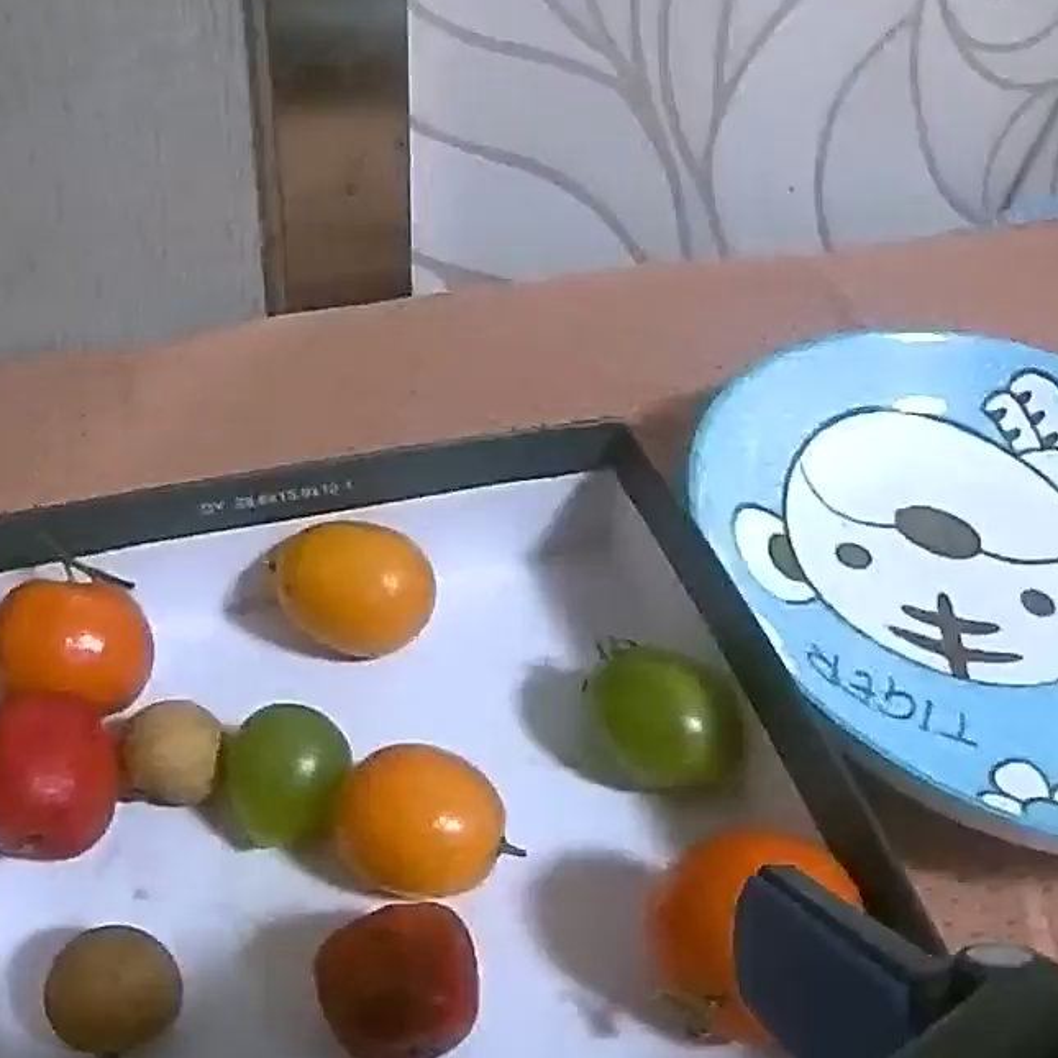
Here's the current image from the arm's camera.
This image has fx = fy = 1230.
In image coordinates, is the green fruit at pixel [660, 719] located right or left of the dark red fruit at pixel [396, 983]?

right

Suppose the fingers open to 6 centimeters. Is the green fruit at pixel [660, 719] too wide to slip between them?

nope

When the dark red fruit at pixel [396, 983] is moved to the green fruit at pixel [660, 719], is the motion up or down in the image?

up

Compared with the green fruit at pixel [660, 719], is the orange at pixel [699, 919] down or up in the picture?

down

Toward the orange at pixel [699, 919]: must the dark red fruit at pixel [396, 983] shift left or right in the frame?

right

